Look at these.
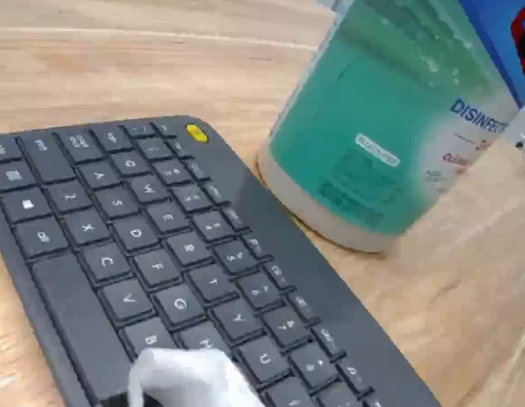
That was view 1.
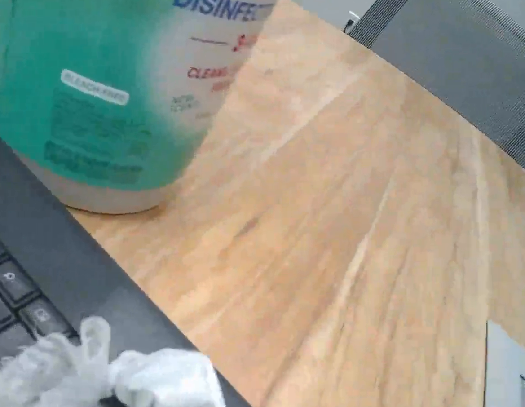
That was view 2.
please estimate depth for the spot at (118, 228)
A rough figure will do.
Depth: 184 mm.
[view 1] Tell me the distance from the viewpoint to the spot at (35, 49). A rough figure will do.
Its depth is about 281 mm.
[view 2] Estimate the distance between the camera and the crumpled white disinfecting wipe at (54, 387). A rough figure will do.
99 mm.
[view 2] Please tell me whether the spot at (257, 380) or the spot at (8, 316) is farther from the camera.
My answer is the spot at (257, 380).
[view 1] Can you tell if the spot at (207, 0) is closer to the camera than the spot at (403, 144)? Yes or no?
no
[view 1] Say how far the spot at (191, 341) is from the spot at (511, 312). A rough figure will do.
The distance is about 272 mm.
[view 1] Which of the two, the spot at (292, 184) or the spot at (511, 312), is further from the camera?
It's the spot at (511, 312).
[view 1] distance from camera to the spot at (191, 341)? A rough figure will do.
147 mm.
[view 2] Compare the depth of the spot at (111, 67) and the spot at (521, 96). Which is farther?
The spot at (521, 96) sits farther back.
